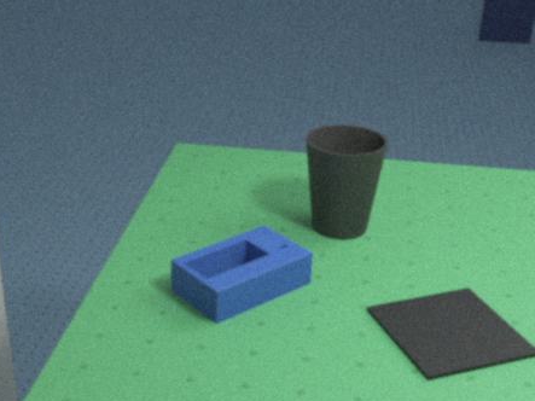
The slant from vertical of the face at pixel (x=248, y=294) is 0°.
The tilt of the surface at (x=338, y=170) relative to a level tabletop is 83°.
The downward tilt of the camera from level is 26°.
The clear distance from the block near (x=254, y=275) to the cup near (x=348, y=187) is 7.1 centimeters.
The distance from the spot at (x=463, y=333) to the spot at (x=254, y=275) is 19.1 centimeters.
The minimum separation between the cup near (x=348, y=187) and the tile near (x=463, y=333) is 12.7 centimeters.
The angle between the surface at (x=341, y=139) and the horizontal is 83°.
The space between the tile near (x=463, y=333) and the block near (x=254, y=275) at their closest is 6.7 centimeters.
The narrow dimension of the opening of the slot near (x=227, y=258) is 3.5 centimeters.
